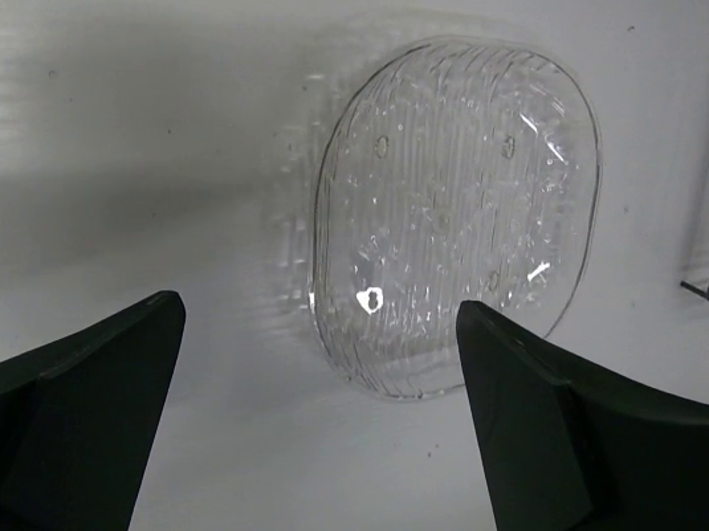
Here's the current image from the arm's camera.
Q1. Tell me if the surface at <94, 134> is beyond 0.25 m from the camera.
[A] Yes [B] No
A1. B

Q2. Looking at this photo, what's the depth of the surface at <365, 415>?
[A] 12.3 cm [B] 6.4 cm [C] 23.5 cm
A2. C

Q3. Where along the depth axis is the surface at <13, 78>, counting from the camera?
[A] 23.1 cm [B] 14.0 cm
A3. B

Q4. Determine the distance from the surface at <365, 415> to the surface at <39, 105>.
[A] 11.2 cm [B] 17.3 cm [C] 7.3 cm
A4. B

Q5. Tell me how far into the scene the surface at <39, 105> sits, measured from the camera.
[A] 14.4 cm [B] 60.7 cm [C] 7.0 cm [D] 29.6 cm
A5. A

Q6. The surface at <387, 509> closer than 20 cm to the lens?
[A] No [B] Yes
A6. A

